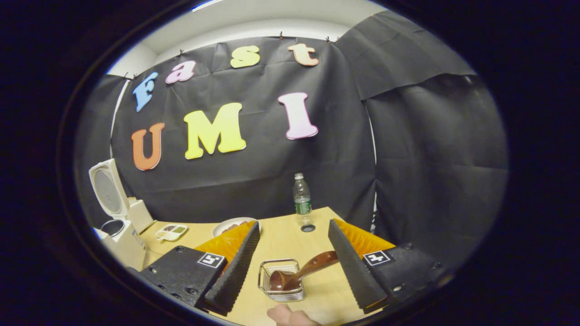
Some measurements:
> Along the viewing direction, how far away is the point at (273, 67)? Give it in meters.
0.701
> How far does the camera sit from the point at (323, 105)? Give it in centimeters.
74.1
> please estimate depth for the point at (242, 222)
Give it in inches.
22.6
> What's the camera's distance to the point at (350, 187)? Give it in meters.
0.792
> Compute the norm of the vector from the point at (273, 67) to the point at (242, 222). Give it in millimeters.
999
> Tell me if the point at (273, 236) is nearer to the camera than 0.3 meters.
No.
